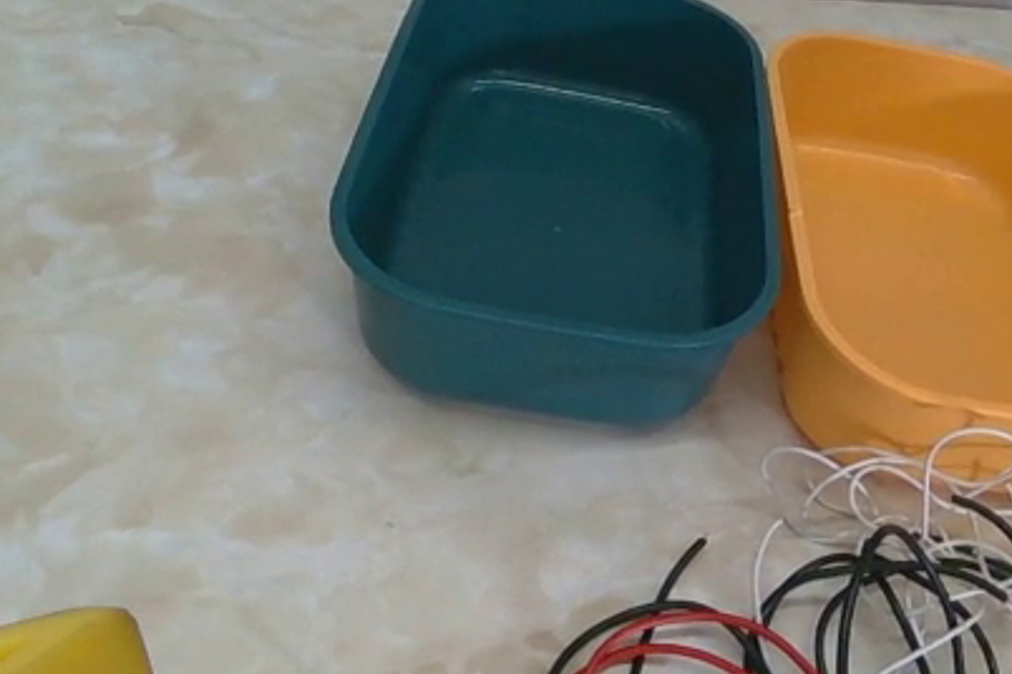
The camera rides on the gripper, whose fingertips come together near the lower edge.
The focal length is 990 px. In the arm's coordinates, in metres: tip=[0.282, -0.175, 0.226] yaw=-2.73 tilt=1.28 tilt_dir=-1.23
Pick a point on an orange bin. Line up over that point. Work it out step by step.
Orange bin: pixel (980, 282)
Going straight down, the gripper lands: below the image
Error right in the image: about 0.215 m
Error up in the image: about 0.316 m
Image right, in the arm's axes = (cos(yaw), sin(yaw)) = (cos(-2.73), sin(-2.73)) = (-0.916, -0.400)
Image up, in the arm's axes = (-sin(yaw), cos(yaw)) = (0.400, -0.916)
Move = error right * image right + error up * image up = 0.215 * (-0.916, -0.400) + 0.316 * (0.400, -0.916) = (-0.071, -0.375) m
Target = tip + move = (0.282, -0.175) + (-0.071, -0.375) = (0.211, -0.550) m
Length of the move = sqrt((-0.071)^2 + (-0.375)^2) = 0.382 m
Lined up already (within 0.02 m)? 0.382 >= 0.02, so no
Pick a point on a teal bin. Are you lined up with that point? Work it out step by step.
Teal bin: pixel (555, 197)
Going straight down, the gripper lands: below the image
Error right in the image: about 0.005 m
Error up in the image: about 0.332 m
Image right, in the arm's axes = (cos(yaw), sin(yaw)) = (cos(-2.73), sin(-2.73)) = (-0.916, -0.400)
Image up, in the arm's axes = (-sin(yaw), cos(yaw)) = (0.400, -0.916)
Move = error right * image right + error up * image up = 0.005 * (-0.916, -0.400) + 0.332 * (0.400, -0.916) = (0.128, -0.306) m
Target = tip + move = (0.282, -0.175) + (0.128, -0.306) = (0.410, -0.481) m
Length of the move = sqrt(0.128^2 + (-0.306)^2) = 0.332 m
Lined up (within 0.02 m)? 0.332 >= 0.02, so no
